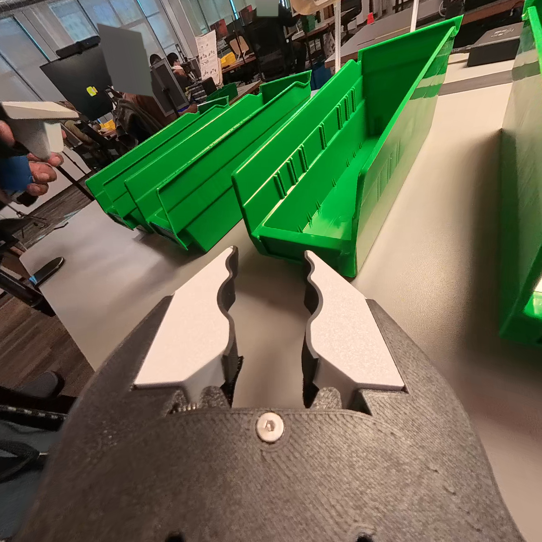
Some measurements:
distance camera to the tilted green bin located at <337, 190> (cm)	29.0
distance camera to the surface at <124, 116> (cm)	186.9
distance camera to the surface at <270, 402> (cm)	16.1
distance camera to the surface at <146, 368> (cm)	6.6
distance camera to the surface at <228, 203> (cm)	30.1
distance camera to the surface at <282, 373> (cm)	17.0
